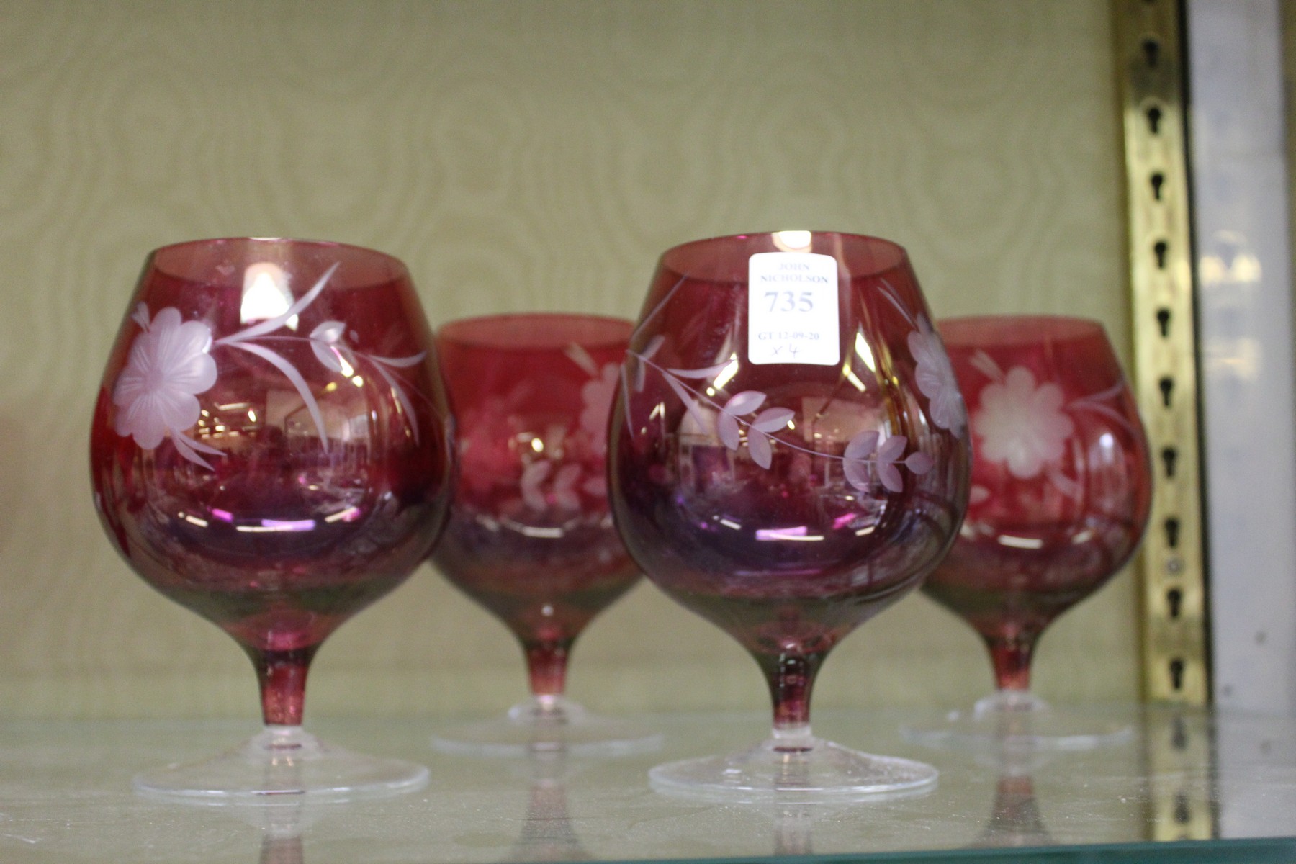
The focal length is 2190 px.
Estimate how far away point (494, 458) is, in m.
0.612
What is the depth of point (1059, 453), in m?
0.607
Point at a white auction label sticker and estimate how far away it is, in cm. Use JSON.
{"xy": [792, 309], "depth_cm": 49.0}
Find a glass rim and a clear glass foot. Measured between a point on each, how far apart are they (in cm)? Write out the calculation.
Glass rim: pixel (272, 244), depth ≈ 50.7 cm
Clear glass foot: pixel (283, 772), depth ≈ 49.2 cm
Offset in the image plane ≈ 12.0 cm
Depth offset = 50.7 − 49.2 = 1.5 cm
Distance = √(offset in the image plane² + depth offset²) = √(12.0² + 1.5²) = 12.1 cm
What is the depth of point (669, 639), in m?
0.687
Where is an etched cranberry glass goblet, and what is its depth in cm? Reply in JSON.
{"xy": [790, 473], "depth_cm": 47.9}
